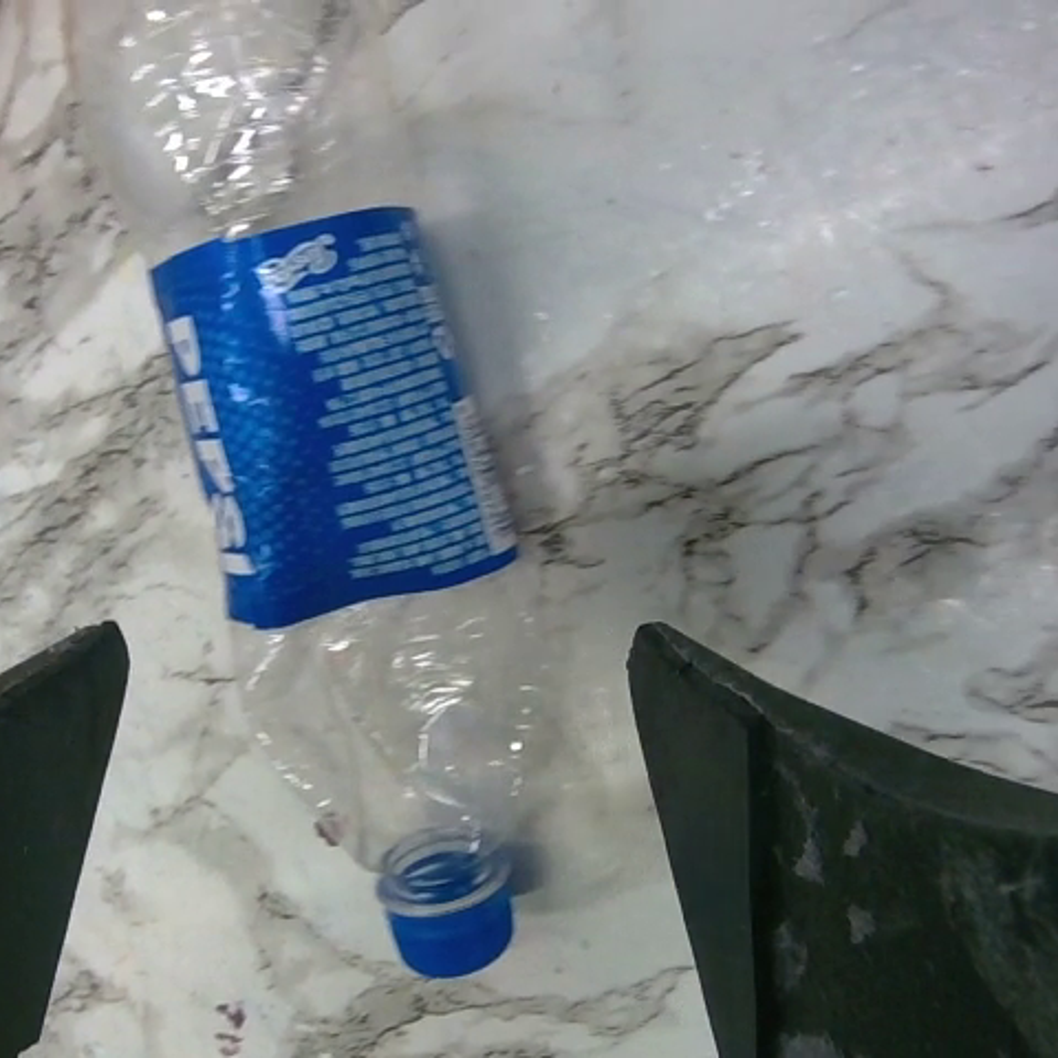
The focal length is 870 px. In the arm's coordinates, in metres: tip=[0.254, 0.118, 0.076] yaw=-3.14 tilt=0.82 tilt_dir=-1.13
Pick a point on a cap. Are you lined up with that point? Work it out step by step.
Cap: at (441, 891)
Going straight down, the gripper lands at: (497, 580)
Offset right in the picture ≈ -0.008 m
Offset up in the picture ≈ -0.073 m
Picture right, in the arm's axes = (cos(yaw), sin(yaw)) = (cos(-3.14), sin(-3.14)) = (-1.000, -0.002)
Picture up, in the arm's axes = (-sin(yaw), cos(yaw)) = (0.002, -1.000)
Move = offset right · picture right + offset up · picture up = -0.008 · (-1.000, -0.002) + (-0.073) · (0.002, -1.000) = (0.008, 0.073) m
Goal = tip + move = (0.254, 0.118) + (0.008, 0.073) = (0.262, 0.191) m
Distance to move = √(0.008² + 0.073²) = 0.073 m
Lined up (within 0.02 m)? 0.073 ≥ 0.02, so no
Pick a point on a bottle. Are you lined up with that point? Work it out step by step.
Bottle: at (241, 126)
Going straight down, the gripper lands at: (497, 580)
Offset right in the picture ≈ -0.064 m
Offset up in the picture ≈ 0.111 m
Picture right, in the arm's axes = (cos(yaw), sin(yaw)) = (cos(-3.14), sin(-3.14)) = (-1.000, -0.002)
Picture up, in the arm's axes = (-sin(yaw), cos(yaw)) = (0.002, -1.000)
Move = offset right · picture right + offset up · picture up = -0.064 · (-1.000, -0.002) + 0.111 · (0.002, -1.000) = (0.064, -0.111) m
Goal = tip + move = (0.254, 0.118) + (0.064, -0.111) = (0.318, 0.007) m
Distance to move = √(0.064² + (-0.111)²) = 0.128 m
Lined up (within 0.02 m)? 0.128 ≥ 0.02, so no
